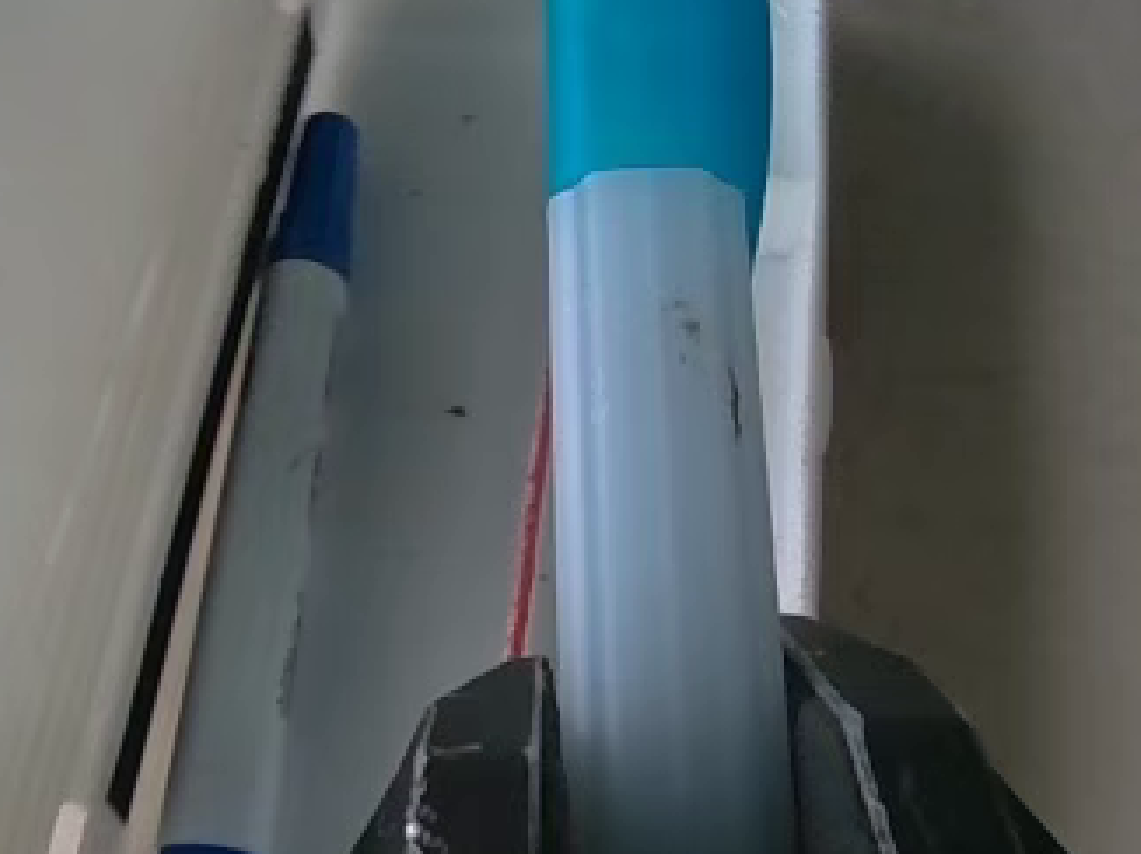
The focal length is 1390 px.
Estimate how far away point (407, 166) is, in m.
0.217
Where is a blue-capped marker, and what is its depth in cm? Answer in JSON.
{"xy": [222, 810], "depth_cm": 16.6}
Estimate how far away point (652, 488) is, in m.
0.090
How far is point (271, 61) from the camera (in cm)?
19.8
